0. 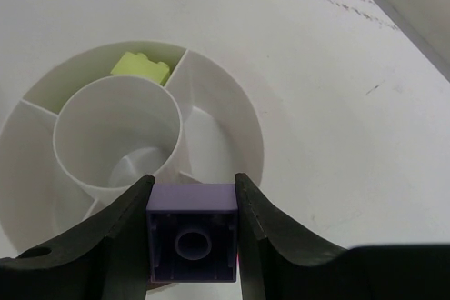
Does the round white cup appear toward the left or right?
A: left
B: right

A

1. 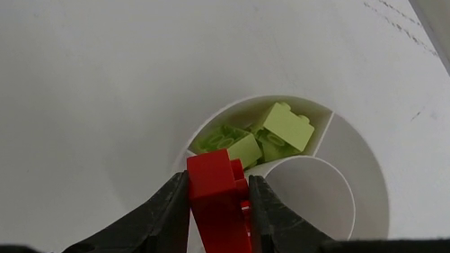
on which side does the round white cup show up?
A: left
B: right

B

